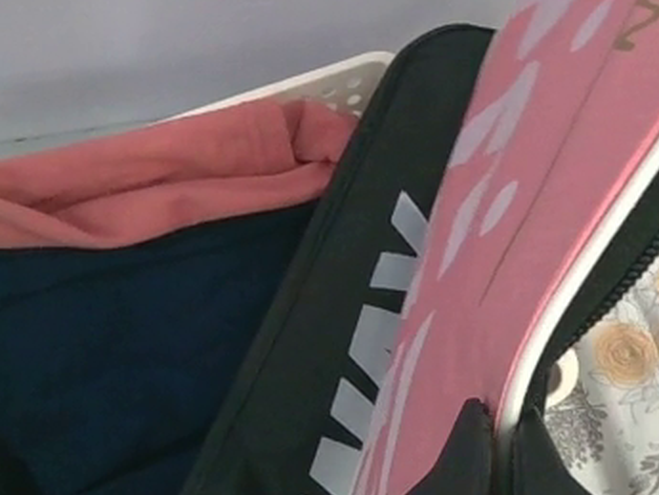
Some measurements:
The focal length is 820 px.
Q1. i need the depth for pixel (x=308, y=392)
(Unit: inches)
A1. 13.9 in.

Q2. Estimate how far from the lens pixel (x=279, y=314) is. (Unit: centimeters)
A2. 37.0 cm.

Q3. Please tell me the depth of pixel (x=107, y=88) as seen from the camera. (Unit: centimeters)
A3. 49.8 cm.

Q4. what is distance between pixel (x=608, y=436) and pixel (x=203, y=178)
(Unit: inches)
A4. 10.3 in.

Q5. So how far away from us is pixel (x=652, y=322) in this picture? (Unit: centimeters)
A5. 47.6 cm.

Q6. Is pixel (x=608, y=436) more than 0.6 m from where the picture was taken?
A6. Nope.

